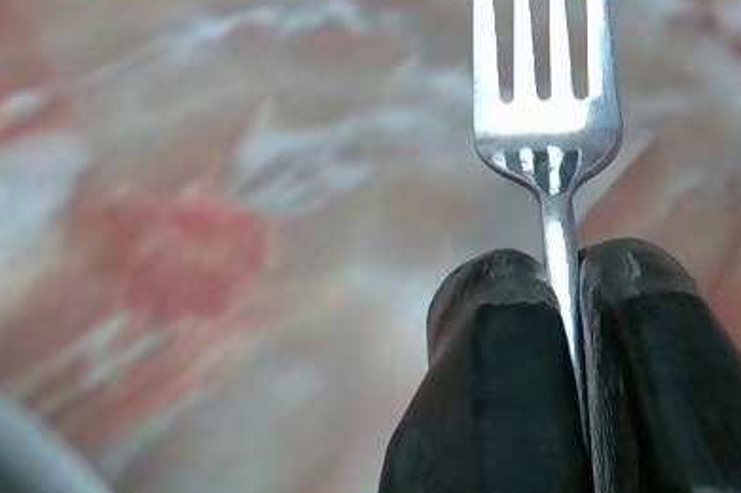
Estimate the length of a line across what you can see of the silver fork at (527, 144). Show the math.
Actual size ≈ 2.3 cm
Opposite edges: (476, 144), (618, 144)
Apparent size = 618 − 476 = 142 px
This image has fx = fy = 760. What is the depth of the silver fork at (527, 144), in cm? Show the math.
Distance = focal length × actual size / apparent size = 760 × 2.3 / 142 = 12.3 cm
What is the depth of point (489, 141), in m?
0.12
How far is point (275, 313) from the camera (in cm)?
16.8
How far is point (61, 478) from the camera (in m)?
0.11
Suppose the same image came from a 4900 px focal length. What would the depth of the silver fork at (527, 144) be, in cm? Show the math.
Distance = focal length × actual size / apparent size = 4900 × 2.3 / 142 = 79.4 cm
